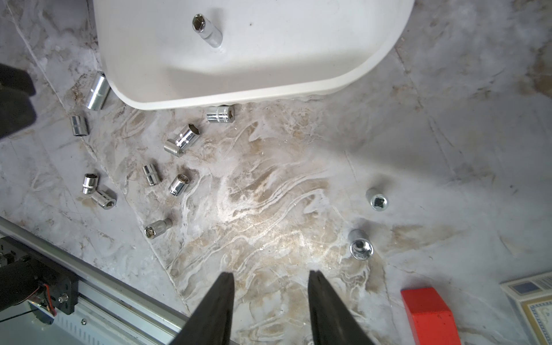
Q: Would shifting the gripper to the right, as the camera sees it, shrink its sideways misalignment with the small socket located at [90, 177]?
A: no
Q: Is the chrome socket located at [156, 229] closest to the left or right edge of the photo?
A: left
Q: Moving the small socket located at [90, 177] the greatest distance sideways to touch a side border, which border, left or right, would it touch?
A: right
